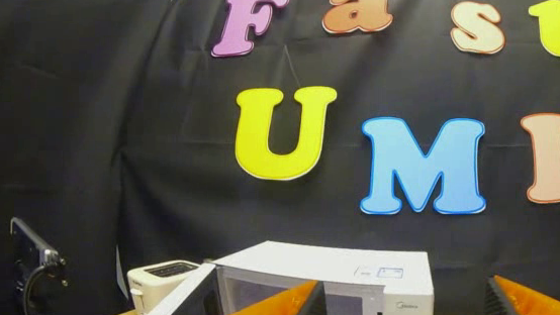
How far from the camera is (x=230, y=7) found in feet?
3.847

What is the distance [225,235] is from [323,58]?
2.284ft

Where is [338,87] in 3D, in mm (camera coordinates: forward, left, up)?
(947, -168, 240)

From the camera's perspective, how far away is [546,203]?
2.161 feet

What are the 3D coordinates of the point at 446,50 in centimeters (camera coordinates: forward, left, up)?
(84.5, -48.6, 37.9)

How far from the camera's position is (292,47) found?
103.2cm

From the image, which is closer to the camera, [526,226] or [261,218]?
[526,226]

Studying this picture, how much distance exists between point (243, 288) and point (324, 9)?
0.990 m

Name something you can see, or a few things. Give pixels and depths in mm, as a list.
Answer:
- microwave (372, 309): 468 mm

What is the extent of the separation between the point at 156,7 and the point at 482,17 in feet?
4.339

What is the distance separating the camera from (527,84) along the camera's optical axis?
732mm

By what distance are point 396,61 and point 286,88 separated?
35.6cm

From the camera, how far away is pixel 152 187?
1.075m

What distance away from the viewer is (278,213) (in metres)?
0.946

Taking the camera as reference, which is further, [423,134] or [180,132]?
[180,132]

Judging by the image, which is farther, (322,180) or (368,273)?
(322,180)

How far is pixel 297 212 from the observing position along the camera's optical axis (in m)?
0.927

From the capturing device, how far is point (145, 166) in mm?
1100
